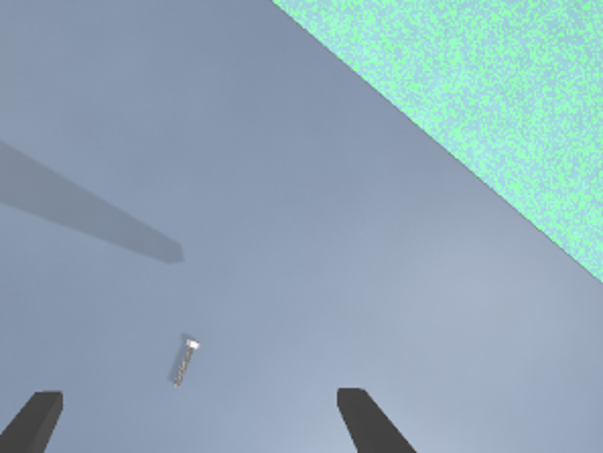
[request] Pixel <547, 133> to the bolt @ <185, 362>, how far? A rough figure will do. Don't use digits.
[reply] one hundred thirty centimetres
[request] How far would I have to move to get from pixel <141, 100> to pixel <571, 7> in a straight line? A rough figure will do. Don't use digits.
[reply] one hundred forty-two centimetres
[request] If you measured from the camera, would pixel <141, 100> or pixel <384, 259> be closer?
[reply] pixel <141, 100>
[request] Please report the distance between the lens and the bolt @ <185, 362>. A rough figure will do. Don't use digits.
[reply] eighteen centimetres
